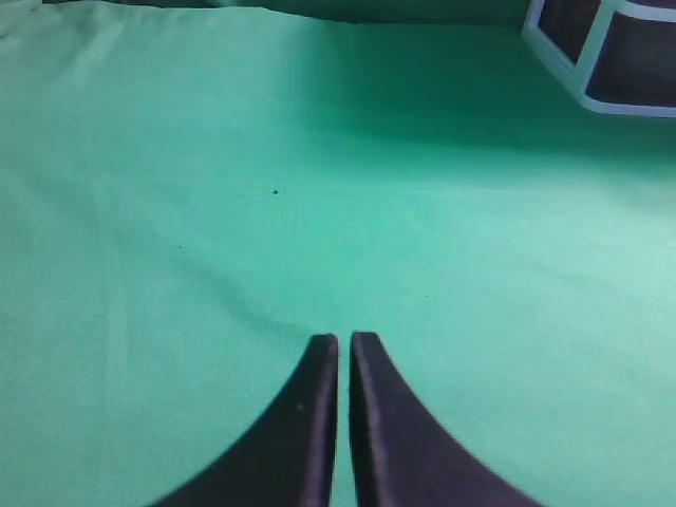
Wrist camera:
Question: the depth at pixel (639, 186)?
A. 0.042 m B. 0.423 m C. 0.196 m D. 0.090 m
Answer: B. 0.423 m

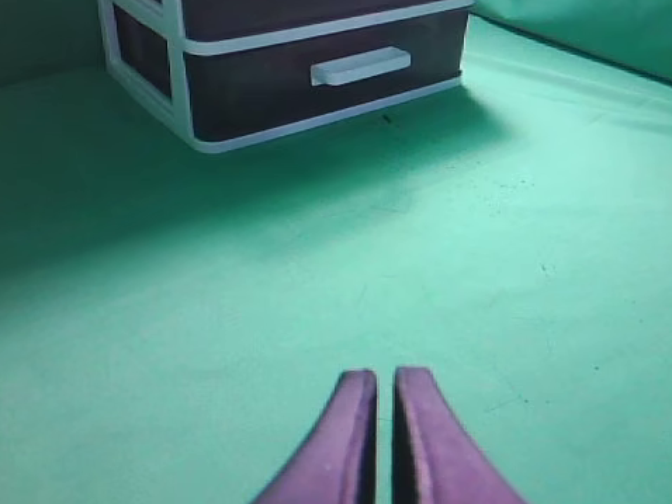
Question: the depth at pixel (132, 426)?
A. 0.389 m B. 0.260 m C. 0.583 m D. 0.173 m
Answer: A. 0.389 m

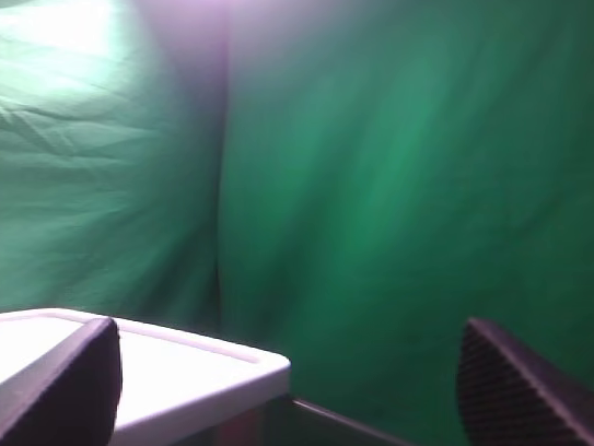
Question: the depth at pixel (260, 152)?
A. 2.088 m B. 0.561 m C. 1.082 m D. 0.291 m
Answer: B. 0.561 m

